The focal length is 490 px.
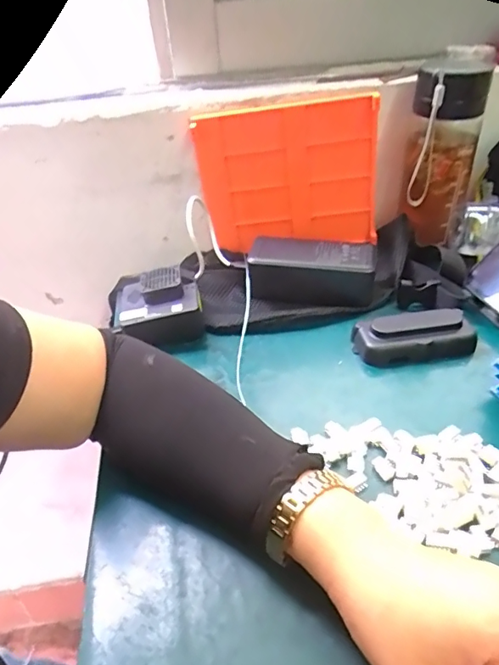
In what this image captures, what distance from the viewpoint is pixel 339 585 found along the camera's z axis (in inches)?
9.55

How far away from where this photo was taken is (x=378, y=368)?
1.443ft

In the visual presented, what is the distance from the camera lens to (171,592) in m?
0.293

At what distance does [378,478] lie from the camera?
34.7cm

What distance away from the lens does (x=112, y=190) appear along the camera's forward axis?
0.544 meters

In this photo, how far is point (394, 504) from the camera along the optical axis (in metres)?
0.324

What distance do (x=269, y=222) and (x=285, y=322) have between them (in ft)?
0.511

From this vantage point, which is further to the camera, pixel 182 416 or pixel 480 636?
pixel 182 416

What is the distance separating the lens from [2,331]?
0.277m

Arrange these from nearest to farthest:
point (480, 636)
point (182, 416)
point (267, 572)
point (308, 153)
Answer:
point (480, 636) < point (267, 572) < point (182, 416) < point (308, 153)

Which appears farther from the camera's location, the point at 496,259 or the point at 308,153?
the point at 308,153

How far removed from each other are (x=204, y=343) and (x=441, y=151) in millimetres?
320

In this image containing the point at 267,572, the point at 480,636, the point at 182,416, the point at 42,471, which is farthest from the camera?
the point at 42,471

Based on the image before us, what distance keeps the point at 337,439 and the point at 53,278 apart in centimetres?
39.7

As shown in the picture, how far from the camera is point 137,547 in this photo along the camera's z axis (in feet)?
1.048

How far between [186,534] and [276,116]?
419 mm

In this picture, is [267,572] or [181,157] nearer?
[267,572]

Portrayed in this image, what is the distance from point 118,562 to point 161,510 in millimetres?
43

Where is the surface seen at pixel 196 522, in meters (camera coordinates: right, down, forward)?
(-0.035, 0.127, 0.327)

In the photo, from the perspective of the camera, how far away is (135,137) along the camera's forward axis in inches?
20.17

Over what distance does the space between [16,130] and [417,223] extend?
0.454 meters

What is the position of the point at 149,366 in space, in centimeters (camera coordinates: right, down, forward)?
(-7.1, 2.4, 34.8)

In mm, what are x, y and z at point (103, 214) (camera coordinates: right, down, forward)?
(-167, -135, 559)
